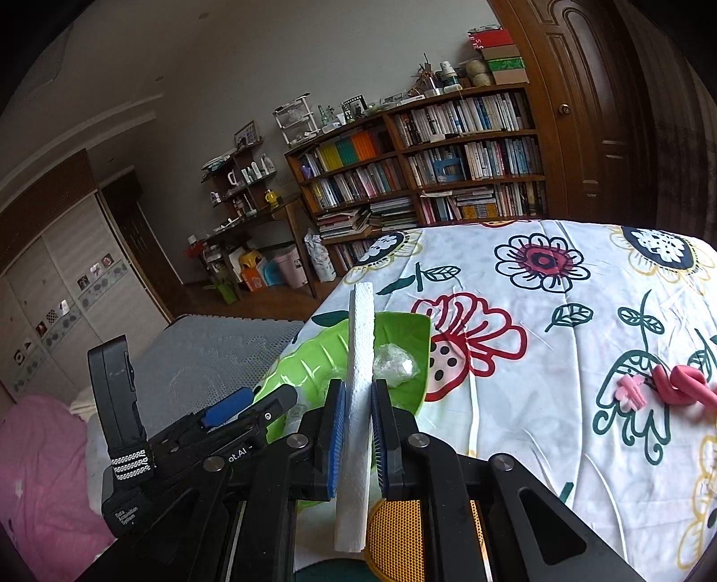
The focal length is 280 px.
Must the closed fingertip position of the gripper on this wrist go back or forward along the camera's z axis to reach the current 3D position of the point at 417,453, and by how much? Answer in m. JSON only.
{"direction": "back", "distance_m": 0.056}

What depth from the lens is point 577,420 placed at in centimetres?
16.8

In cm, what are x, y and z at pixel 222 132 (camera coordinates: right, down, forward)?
(-132.3, -174.4, 196.1)

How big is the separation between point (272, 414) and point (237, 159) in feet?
8.029

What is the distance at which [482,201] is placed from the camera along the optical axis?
53.83 inches

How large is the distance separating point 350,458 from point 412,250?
44.5 cm

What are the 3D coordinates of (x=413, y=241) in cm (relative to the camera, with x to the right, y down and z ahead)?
(10.5, -14.6, 52.4)

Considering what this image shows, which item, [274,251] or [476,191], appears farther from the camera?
[274,251]

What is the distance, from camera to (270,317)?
2.132 meters

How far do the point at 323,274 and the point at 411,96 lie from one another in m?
1.477

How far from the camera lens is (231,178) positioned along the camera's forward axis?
6.832ft

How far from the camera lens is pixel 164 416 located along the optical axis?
91.6cm

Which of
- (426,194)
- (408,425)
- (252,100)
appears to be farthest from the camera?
(252,100)

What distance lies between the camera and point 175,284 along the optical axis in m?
4.189

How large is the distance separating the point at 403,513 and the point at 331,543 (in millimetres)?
114

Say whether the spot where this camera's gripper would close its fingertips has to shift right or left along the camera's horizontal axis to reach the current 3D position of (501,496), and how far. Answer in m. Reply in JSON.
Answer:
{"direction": "right", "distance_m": 0.035}

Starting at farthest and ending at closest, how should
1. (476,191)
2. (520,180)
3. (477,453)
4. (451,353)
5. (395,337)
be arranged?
(476,191) → (520,180) → (395,337) → (451,353) → (477,453)

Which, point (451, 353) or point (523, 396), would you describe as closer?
point (523, 396)

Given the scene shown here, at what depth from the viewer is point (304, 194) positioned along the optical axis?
1.853 metres

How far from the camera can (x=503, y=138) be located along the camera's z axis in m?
1.094

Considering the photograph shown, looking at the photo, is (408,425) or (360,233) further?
(360,233)

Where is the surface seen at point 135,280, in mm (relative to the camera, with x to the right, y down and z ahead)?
(-2540, -391, 2321)

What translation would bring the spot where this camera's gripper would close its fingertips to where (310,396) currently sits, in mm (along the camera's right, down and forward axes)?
(-58, 56, 171)

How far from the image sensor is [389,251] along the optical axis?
529 millimetres

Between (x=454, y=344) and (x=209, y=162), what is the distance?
278.5cm

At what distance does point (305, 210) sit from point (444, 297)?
1.849 metres

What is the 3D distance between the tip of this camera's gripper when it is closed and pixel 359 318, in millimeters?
36
